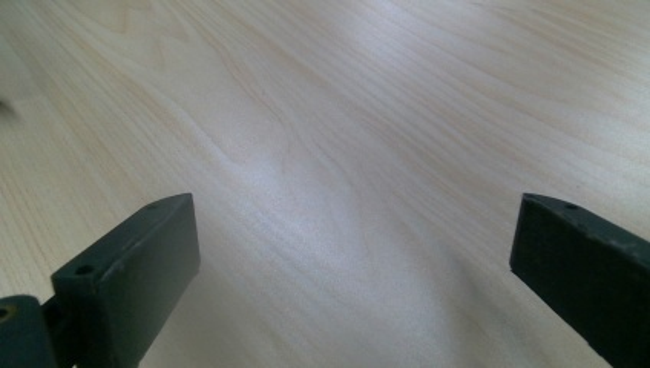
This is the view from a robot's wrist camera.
Checking: how far is the spot at pixel (623, 82) from my camera right now?
a. 62 centimeters
b. 32 centimeters
c. 16 centimeters
d. 8 centimeters
Answer: c
which of the spot at pixel (488, 266) and the spot at pixel (630, 276) does the camera see from farther away
a. the spot at pixel (488, 266)
b. the spot at pixel (630, 276)
Answer: a
Check whether the spot at pixel (584, 118) lies at a greater depth than the spot at pixel (59, 335).
a. Yes
b. No
Answer: a
What depth would a depth sensor at the camera report for the spot at pixel (485, 224)?
a. 57 centimeters
b. 122 centimeters
c. 12 centimeters
d. 26 centimeters
Answer: c
Need depth of the spot at pixel (445, 247) from the camera.
a. 25 centimeters
b. 37 centimeters
c. 17 centimeters
d. 12 centimeters
Answer: d
If you measured straight from the spot at pixel (584, 118) to the spot at pixel (485, 224) with a ruler, what would you get?
a. 5 centimeters
b. 14 centimeters
c. 8 centimeters
d. 24 centimeters
Answer: c
